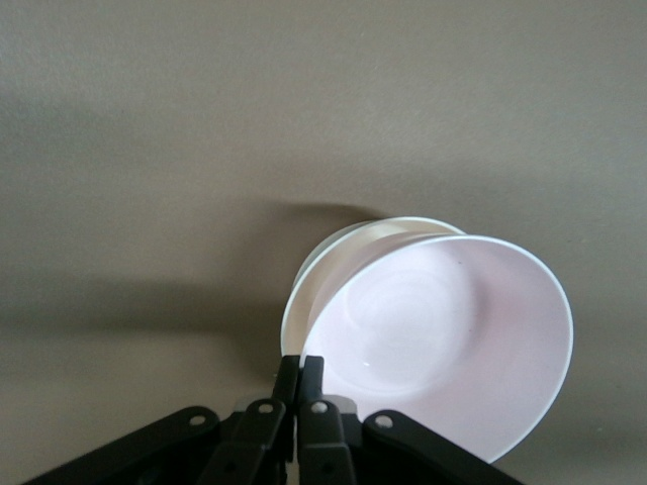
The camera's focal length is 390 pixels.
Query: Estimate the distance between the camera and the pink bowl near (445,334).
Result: 20.3 cm.
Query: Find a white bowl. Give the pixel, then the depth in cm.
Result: (349,247), 21.0 cm
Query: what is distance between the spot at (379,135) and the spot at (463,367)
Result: 13.0 cm.
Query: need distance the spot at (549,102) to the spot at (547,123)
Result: 1.2 cm.
